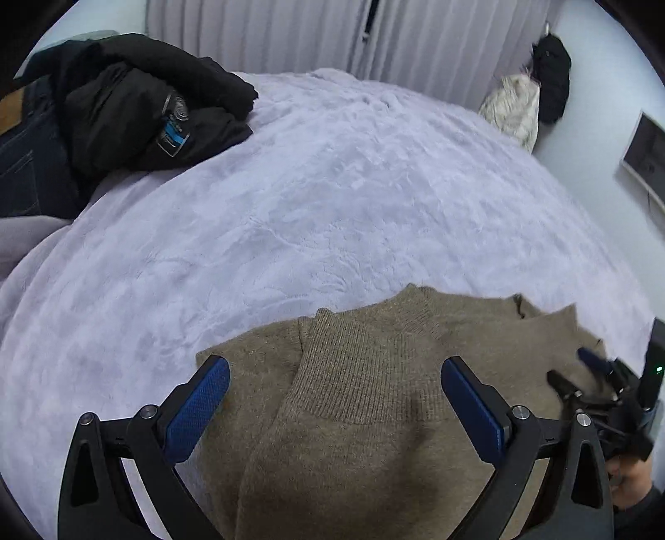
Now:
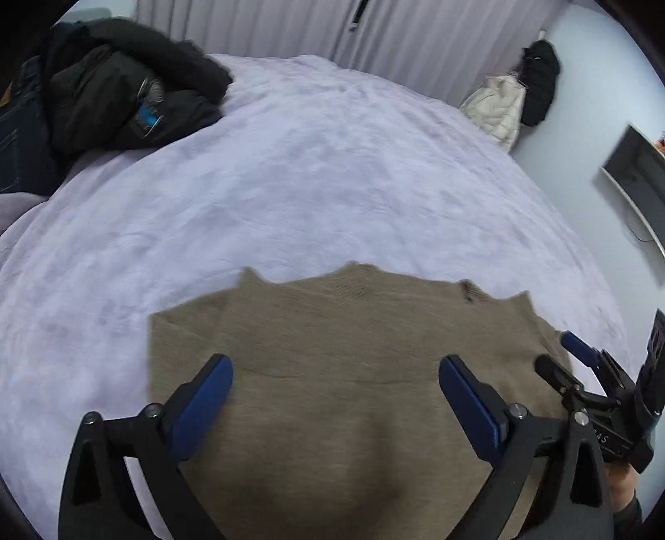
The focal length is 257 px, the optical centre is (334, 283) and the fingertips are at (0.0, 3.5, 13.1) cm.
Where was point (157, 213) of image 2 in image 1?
[194, 237]
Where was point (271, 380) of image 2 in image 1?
[327, 411]
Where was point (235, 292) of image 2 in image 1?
[295, 324]
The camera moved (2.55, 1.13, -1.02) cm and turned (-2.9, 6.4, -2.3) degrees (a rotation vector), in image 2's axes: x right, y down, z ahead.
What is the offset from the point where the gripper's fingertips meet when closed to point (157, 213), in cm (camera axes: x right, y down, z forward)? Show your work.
In image 1: (194, 237)
Lens distortion: too large to triangulate
Depth ≈ 22.0 cm
Right of the camera ≈ -19.0 cm
Down from the camera ≈ -7.6 cm
From the fingertips = (right, down, depth) − fingertips = (-19.0, -7.6, 22.0) − (0.0, 3.5, 13.1) = (-19.0, -11.1, 8.9) cm
Is that point where the fingertips would close? no
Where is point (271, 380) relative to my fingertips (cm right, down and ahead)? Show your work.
In image 1: (327, 411)
Lens distortion: too large to triangulate
Depth ≈ 15.8 cm
Right of the camera ≈ -4.2 cm
Down from the camera ≈ 6.4 cm
From the fingertips = (right, down, depth) − fingertips = (-4.2, 6.4, 15.8) − (0.0, 3.5, 13.1) = (-4.2, 2.9, 2.7) cm
Is that point where the fingertips would close? no
